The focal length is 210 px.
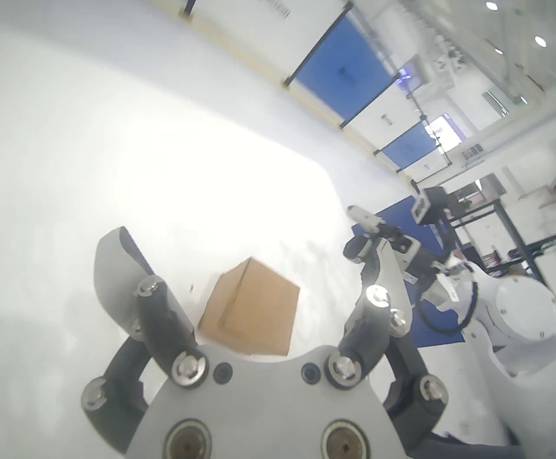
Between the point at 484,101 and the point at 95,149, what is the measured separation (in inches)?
282.96

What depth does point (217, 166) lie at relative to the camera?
1.303ft

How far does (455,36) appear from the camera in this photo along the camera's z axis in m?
3.790

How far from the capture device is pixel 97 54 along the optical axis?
115.7 cm

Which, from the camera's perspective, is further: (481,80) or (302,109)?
(481,80)

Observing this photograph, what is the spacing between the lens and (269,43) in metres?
2.414

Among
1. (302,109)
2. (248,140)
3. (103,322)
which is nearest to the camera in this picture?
(103,322)

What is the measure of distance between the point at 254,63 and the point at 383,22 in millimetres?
3277

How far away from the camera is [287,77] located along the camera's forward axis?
2.796m

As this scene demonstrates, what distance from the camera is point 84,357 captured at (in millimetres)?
172

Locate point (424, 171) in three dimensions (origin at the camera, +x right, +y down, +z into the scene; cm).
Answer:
(375.6, -140.6, 490.5)

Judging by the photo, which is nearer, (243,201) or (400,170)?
(243,201)

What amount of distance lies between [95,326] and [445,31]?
664.2cm

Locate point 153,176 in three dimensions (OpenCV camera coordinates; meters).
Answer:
(-0.171, -0.077, 0.300)

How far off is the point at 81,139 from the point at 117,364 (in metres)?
0.315

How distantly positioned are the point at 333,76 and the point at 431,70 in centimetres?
352.7

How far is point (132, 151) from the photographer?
297 millimetres

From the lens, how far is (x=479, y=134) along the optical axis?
4.211 m

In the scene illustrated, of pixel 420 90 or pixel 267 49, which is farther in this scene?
pixel 420 90

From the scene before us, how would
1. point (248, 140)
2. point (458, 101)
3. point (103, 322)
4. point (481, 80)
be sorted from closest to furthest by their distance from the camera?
1. point (103, 322)
2. point (248, 140)
3. point (481, 80)
4. point (458, 101)

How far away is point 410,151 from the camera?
426.9 cm

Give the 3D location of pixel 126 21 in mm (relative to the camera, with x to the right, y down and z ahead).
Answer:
(-1137, -1644, 1472)

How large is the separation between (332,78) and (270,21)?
1076 mm
